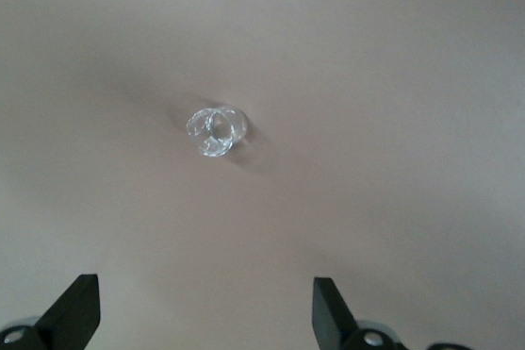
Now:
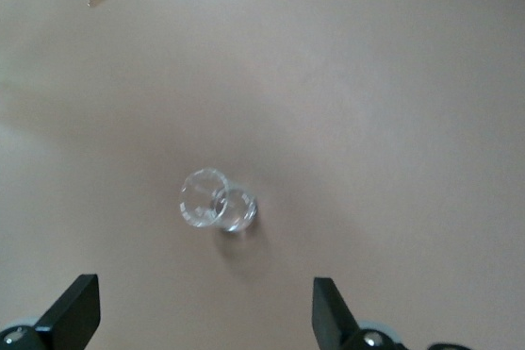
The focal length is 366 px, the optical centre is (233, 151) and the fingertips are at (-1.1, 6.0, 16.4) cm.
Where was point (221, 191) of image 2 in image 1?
[213, 118]
